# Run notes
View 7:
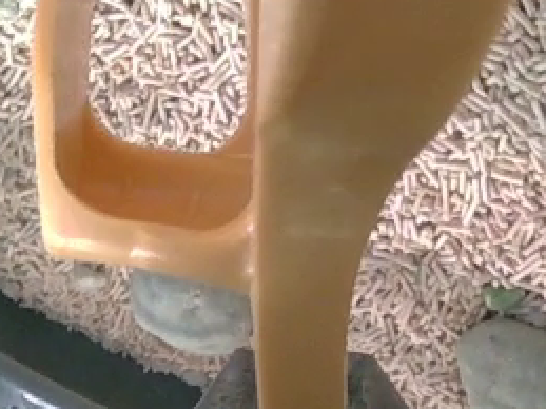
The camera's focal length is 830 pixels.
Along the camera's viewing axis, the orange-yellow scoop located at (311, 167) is 82 mm out.
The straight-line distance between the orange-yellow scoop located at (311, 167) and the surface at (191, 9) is 106 mm.
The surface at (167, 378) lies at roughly 254 mm from the camera.
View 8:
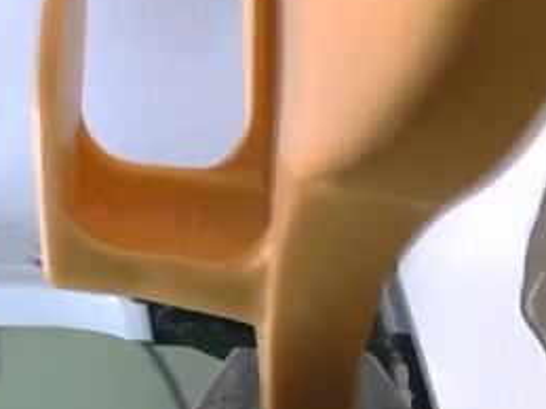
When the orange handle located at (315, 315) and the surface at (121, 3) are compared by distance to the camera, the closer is the orange handle located at (315, 315).
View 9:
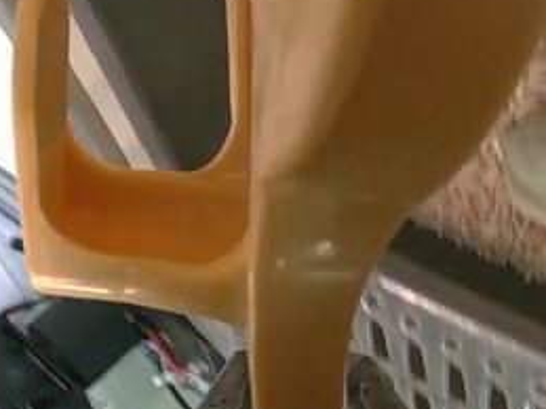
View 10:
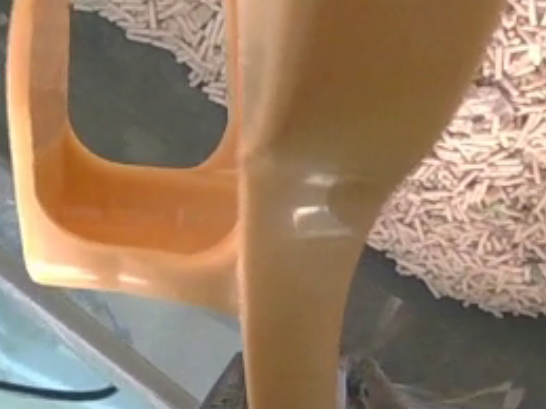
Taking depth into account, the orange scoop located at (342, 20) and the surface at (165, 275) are 57 mm apart.
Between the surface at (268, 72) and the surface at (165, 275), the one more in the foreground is the surface at (268, 72).
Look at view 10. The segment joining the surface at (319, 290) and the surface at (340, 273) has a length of 3 mm.
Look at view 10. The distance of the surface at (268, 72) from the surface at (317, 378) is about 34 mm.
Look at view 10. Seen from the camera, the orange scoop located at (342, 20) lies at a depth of 70 mm.
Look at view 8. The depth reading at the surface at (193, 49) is 794 mm.
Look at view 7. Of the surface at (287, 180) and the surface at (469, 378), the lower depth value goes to the surface at (287, 180).
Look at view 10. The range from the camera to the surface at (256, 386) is 89 mm.
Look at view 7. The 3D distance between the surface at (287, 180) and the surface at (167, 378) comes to 183 mm.
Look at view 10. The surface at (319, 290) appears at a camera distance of 87 mm.
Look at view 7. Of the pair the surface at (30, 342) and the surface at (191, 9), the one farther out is the surface at (30, 342).
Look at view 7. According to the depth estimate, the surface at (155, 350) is 245 mm from the camera.
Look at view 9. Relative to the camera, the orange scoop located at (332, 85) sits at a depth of 72 mm.
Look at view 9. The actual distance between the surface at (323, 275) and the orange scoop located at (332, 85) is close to 21 mm.
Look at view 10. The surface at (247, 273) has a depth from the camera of 86 mm.
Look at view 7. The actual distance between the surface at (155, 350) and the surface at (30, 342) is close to 42 mm.
